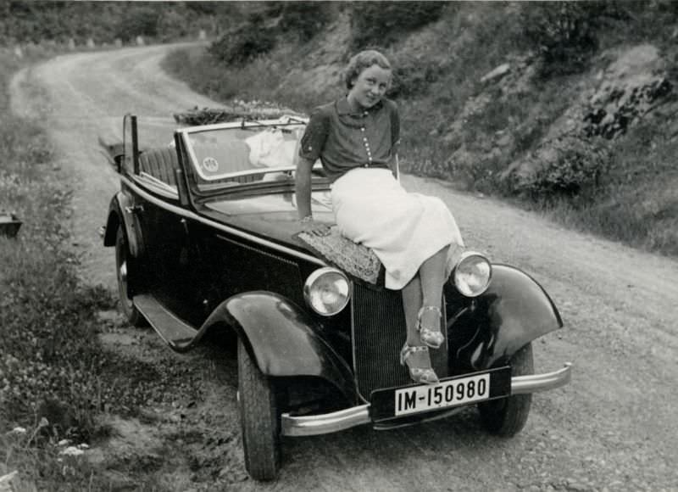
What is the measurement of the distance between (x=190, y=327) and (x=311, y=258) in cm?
137

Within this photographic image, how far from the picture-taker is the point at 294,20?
20.1m

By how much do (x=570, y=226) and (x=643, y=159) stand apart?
1.31m

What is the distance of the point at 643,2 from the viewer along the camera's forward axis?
10266 mm

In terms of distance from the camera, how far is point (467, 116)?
1142 centimetres

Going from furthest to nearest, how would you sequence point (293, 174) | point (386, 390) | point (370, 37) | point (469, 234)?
point (370, 37)
point (469, 234)
point (293, 174)
point (386, 390)

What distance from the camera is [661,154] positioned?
8406mm

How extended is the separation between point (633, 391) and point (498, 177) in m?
5.63

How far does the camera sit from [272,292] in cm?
370

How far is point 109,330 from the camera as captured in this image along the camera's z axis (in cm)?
543

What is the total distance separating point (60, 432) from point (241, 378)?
107 cm

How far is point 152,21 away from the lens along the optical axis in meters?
36.9

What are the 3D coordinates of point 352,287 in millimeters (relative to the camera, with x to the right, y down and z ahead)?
(60, 191, 3373)

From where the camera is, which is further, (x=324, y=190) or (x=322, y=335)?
(x=324, y=190)

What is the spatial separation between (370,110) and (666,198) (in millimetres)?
5035

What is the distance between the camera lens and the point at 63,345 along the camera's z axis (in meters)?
4.76

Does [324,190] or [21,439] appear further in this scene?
[324,190]

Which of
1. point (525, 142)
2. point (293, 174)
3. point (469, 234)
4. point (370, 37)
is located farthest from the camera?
point (370, 37)

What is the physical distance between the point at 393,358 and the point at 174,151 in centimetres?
249

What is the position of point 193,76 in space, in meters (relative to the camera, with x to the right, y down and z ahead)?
(-4.14, -4.81, 21.06)

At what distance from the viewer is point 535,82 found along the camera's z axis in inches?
429

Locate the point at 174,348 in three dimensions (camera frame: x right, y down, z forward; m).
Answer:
(-0.94, 0.58, 4.23)
